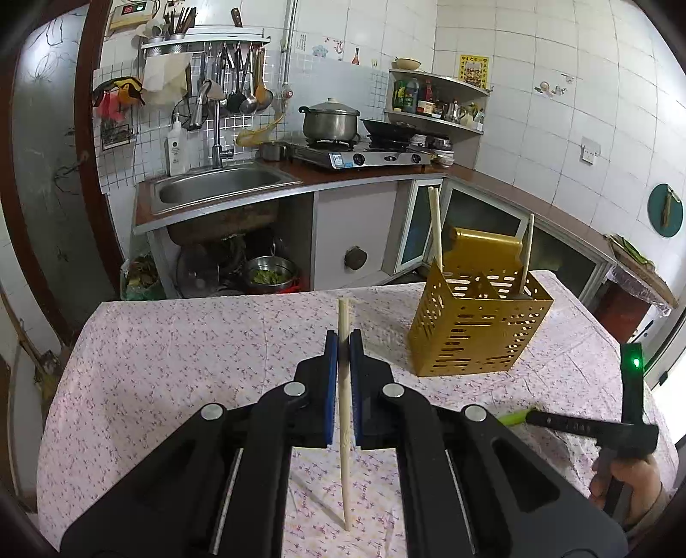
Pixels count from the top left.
Q: What distance is the spot at 292,92 from the camera at? Report lengths in centimeters. Digits only.
A: 106.7
Q: The spot at 362,265 closer than 90 cm to the lens?
A: No.
Q: Along the viewing direction, how far away is the spot at 226,180? Report lengths in centimeters. Digits only.
A: 101.4
Q: farther from camera: the spot at 166,169 or the spot at 382,474?
A: spot at 166,169
Q: What's the camera's distance to the spot at 245,416? Report lengths in centimeters. Digits only.
A: 6.5
Q: Find the depth of the spot at 377,49. Report lengths in centimeters. Digits only.
A: 126.6
